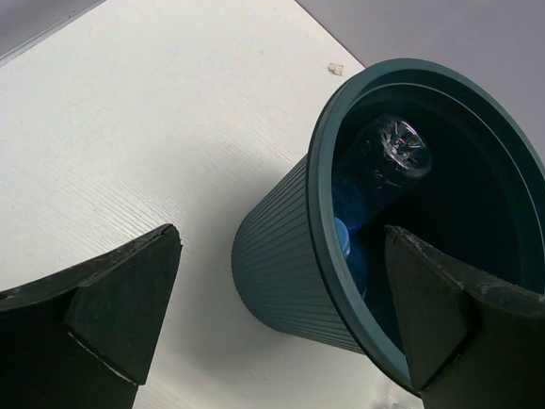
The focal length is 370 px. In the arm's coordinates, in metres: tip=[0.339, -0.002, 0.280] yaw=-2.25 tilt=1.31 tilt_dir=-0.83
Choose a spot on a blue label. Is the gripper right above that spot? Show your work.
Blue label: pixel (348, 204)
Spot straight below the gripper: (157, 296)
Offset right in the picture ~ 0.121 m
Offset up in the picture ~ 0.070 m
Picture right, in the arm's axes = (cos(yaw), sin(yaw)) = (cos(-2.25), sin(-2.25)) = (-0.628, -0.778)
Picture up, in the arm's axes = (-sin(yaw), cos(yaw)) = (0.778, -0.628)
Move = offset right * picture right + offset up * picture up = 0.121 * (-0.628, -0.778) + 0.070 * (0.778, -0.628) = (-0.022, -0.138) m
Target = tip + move = (0.339, -0.002) + (-0.022, -0.138) = (0.317, -0.140) m
Distance to move = sqrt((-0.022)**2 + (-0.138)**2) = 0.140 m
Lined up (within 0.02 m)? 0.140 >= 0.02, so no
